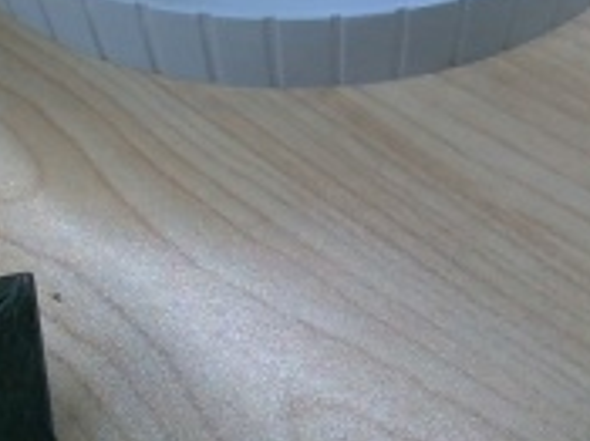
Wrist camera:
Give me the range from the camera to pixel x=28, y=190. 11.7 cm
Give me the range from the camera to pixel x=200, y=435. 9.6 cm
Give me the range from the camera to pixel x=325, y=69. 12.1 cm
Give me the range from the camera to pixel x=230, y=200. 11.4 cm
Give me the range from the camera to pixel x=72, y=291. 10.7 cm
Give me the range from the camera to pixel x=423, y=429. 9.5 cm
